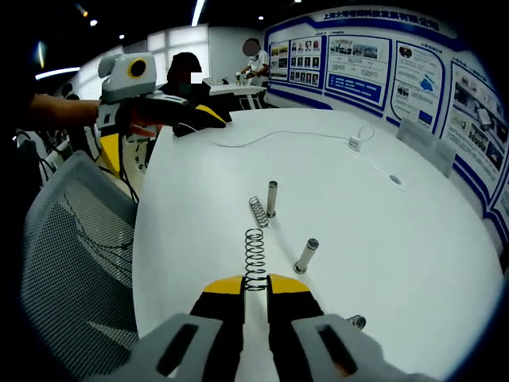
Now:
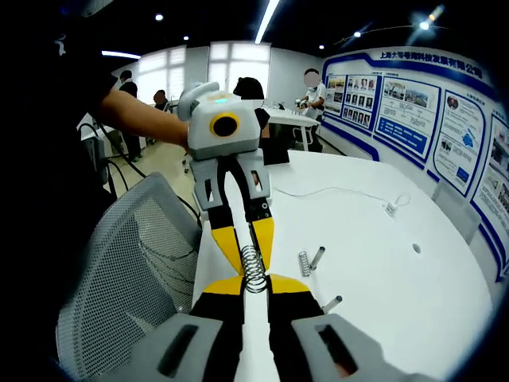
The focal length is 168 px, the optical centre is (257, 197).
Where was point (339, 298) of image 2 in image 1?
[314, 243]
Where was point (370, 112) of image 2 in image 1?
[317, 71]
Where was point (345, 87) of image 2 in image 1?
[289, 51]
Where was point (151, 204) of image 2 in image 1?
[77, 186]
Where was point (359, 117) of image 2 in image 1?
[306, 77]
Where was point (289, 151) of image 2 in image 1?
[231, 113]
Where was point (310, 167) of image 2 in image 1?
[255, 120]
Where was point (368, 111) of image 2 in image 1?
[316, 70]
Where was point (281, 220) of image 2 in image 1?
[224, 172]
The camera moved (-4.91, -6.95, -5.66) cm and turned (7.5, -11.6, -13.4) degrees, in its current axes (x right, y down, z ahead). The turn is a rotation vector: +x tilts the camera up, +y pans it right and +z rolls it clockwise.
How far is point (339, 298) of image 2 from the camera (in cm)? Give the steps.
Match in image 1: (314, 243)
Lens distortion: too large to triangulate
Depth ≈ 18.7 cm
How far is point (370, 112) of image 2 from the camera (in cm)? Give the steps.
Match in image 1: (317, 71)
Lens distortion: too large to triangulate
Depth ≈ 220.4 cm
